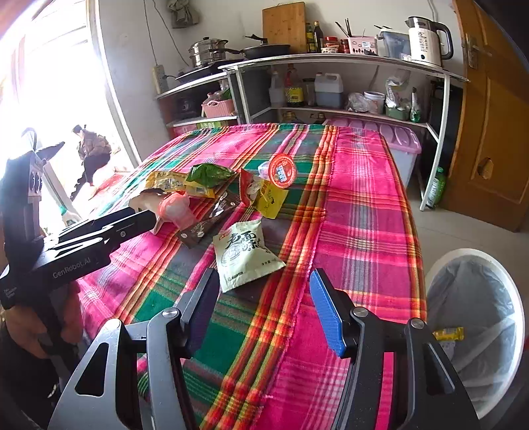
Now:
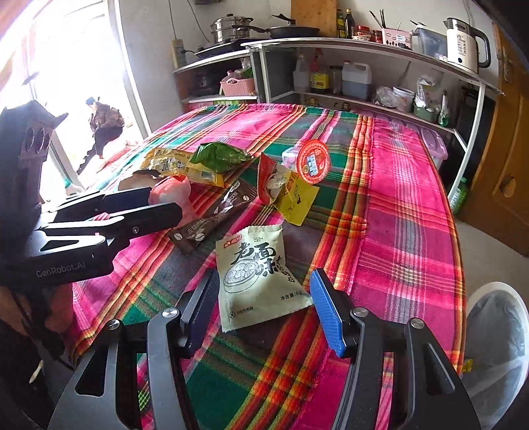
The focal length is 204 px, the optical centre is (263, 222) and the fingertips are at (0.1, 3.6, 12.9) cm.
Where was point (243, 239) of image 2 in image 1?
[232, 231]
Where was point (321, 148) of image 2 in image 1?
[287, 160]
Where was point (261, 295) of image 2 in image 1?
[248, 263]
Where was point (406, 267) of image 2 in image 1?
[360, 238]
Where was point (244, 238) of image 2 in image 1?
[233, 231]
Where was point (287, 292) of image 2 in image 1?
[265, 260]
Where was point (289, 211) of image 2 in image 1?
[265, 209]
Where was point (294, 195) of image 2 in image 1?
[268, 197]
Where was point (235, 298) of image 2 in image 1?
[230, 269]
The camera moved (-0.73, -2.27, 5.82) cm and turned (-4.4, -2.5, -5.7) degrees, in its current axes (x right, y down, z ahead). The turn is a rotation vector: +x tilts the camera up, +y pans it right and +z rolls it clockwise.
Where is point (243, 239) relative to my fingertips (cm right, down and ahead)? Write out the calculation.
Same point in image 1: (232, 231)
Lens distortion: small
Corrected for the turn = (232, 231) rotated by (4.4, 2.5, 5.7) degrees = (241, 213)
Disparity in y = 213 - 239 = -26 px
Pixels from centre = 213 - 222 = -9 px
Depth = (focal length * move down - pixels from centre * move ahead) / disparity = (204 * (-2.27) - (-9) * 5.82) / (-26) = (-463.08 - (-52.38)) / (-26) = -410.7 / (-26) = 15.8 cm
Right of the camera = (x - centre x) * depth / focal length = (243 - 263) * 15.8 / 204 = -1.5 cm
Down from the camera = (y - centre y) * depth / focal length = (239 - 222) * 15.8 / 204 = 1.3 cm
From the fingertips = (right, down, depth) - fingertips = (-1.5, 1.3, 15.8) - (0.1, 3.6, 12.9) = (-1.6, -2.3, 2.9) cm
Between the fingers? no
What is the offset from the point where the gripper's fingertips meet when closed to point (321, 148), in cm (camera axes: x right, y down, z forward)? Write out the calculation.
Same point in image 1: (287, 160)
Lens distortion: too large to triangulate
Depth ≈ 19.2 cm
Right of the camera ≈ 5.9 cm
Down from the camera ≈ -7.5 cm
From the fingertips = (right, down, depth) - fingertips = (5.9, -7.5, 19.2) - (0.1, 3.6, 12.9) = (5.8, -11.1, 6.3) cm
Between the fingers? no
